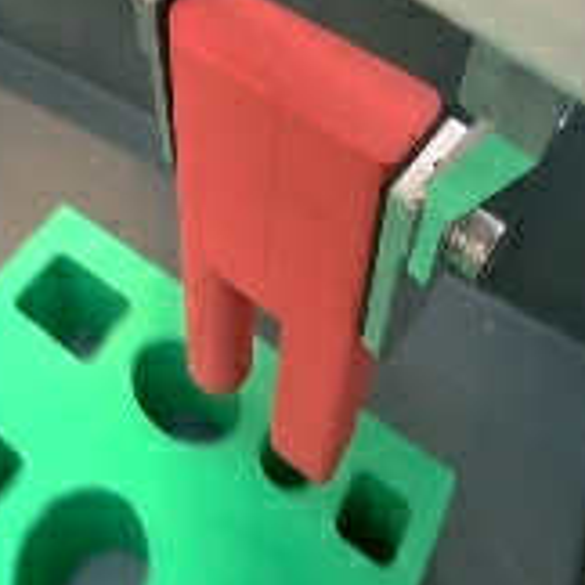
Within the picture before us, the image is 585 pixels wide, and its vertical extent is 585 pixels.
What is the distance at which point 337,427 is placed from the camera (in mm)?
161

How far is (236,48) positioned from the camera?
123 millimetres

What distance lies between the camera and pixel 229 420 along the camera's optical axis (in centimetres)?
28.3

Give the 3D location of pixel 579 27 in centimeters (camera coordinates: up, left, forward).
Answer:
(2.3, -3.4, 7.0)

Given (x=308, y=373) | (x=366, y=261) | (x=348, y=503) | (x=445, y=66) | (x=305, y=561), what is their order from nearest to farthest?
1. (x=366, y=261)
2. (x=308, y=373)
3. (x=305, y=561)
4. (x=348, y=503)
5. (x=445, y=66)

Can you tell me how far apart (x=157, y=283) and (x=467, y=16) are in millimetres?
228

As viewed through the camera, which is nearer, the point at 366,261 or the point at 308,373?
the point at 366,261

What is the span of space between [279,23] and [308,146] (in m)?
0.027

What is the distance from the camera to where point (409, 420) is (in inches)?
12.24

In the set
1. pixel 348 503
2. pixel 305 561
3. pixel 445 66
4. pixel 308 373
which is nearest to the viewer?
pixel 308 373

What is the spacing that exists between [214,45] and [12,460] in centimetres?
18.9

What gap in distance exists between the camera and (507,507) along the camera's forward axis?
28.9cm

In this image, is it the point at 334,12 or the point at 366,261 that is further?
the point at 334,12

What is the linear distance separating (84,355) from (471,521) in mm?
220

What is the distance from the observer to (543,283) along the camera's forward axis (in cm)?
34.0

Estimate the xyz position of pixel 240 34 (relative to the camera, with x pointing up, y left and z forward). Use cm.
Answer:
(4.3, 1.2, 12.6)

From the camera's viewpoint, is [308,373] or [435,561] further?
[435,561]

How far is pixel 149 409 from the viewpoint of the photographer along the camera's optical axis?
11.34 inches

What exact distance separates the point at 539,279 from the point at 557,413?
0.060 meters

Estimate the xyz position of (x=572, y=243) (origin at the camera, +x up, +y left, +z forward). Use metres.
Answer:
(0.020, -0.153, 0.320)

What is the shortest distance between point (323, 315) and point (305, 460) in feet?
0.171

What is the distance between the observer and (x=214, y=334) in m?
0.176

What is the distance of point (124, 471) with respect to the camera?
23.0 centimetres
